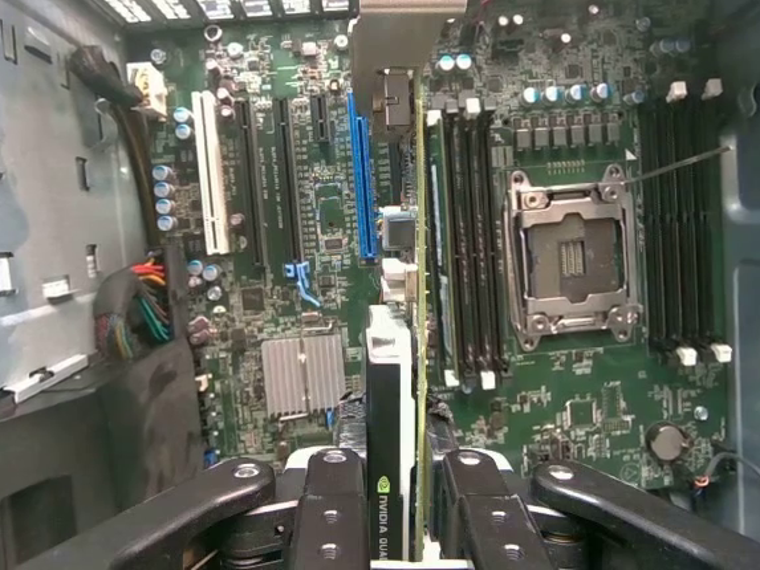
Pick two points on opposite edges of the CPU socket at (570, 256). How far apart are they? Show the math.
Real span ≈ 8.3 cm
Edge pixels: (566, 186), (575, 331)
Span in pixels = sqrt((575 - 566)^2 + (331 - 186)^2) = 145 px
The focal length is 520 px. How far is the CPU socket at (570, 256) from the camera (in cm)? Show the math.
Distance from the camera = focal length * real span / span in pixels = 520 * 8.3 / 145 = 29.8 cm
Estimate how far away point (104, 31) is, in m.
0.258
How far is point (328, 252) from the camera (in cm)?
29.4
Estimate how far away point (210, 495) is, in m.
0.090
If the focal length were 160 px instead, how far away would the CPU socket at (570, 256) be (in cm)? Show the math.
Distance from the camera = focal length * real span / span in pixels = 160 * 8.3 / 145 = 9.2 cm
